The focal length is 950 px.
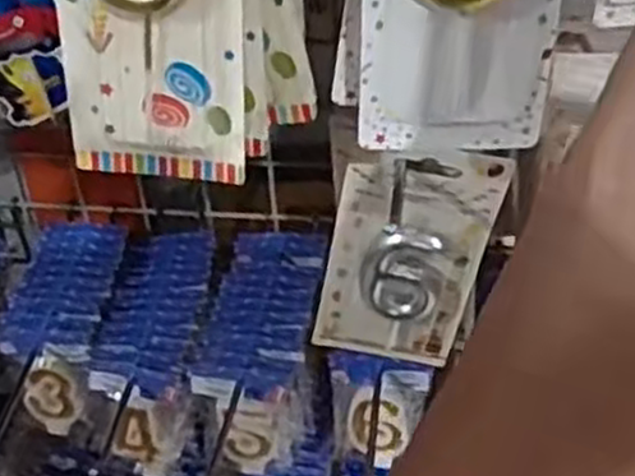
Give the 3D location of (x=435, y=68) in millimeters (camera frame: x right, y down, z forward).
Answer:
(43, -62, 346)

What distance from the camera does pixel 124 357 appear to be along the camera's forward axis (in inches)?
23.98

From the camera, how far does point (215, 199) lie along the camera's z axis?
70.3 cm

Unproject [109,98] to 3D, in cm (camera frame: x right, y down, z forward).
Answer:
(-8.2, -5.5, 36.5)

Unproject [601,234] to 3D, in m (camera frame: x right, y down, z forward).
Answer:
(0.047, -0.001, 0.164)

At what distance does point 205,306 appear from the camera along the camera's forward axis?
2.119ft

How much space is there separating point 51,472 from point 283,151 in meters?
0.304

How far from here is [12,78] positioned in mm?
429

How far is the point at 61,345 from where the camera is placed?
2.020 ft

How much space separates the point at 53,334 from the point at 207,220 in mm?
151

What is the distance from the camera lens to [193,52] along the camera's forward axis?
349 millimetres

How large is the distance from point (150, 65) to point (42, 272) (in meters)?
0.341

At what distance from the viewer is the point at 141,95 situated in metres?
0.363

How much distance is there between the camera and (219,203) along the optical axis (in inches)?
27.63

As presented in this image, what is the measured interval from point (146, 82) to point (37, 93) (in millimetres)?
102

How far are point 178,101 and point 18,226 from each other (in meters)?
0.408

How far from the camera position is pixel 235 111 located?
363mm

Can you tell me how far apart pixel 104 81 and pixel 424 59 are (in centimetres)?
12.2
